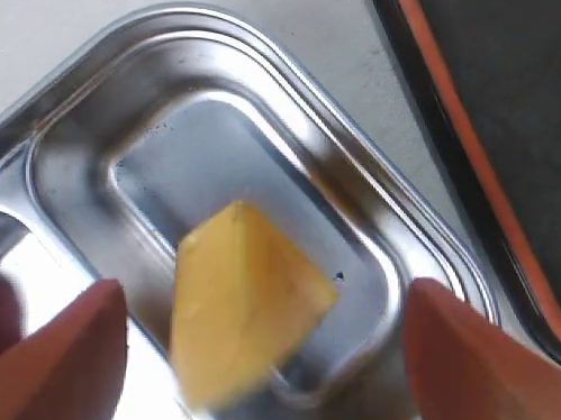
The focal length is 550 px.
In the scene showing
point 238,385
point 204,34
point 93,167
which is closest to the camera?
point 238,385

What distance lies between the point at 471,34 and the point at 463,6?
11 mm

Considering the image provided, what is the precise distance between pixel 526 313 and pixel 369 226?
6.5cm

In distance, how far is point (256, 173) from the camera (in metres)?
0.21

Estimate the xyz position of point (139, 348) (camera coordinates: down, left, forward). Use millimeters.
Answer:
(43, 44, 174)

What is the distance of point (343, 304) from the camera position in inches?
8.45

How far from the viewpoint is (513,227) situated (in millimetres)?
204

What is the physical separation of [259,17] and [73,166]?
91 millimetres

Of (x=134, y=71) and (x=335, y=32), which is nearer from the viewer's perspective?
(x=134, y=71)

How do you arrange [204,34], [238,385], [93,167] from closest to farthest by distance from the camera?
[238,385], [204,34], [93,167]

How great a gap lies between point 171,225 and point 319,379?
0.265 ft

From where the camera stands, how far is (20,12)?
211 millimetres

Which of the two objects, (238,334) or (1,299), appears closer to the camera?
(238,334)

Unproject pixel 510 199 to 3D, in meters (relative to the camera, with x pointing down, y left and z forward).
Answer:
(-0.004, -0.086, 0.212)

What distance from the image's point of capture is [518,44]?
0.692 ft

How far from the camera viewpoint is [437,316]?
10.2cm

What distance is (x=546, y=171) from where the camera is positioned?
0.21m

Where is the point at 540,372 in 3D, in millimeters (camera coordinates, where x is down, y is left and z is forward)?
(23, -38, 84)

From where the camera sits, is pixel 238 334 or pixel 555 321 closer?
pixel 238 334

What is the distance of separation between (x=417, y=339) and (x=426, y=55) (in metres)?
0.13

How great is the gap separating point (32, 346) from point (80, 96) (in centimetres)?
9.4

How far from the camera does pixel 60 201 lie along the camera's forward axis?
177 millimetres

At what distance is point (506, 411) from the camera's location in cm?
7.9
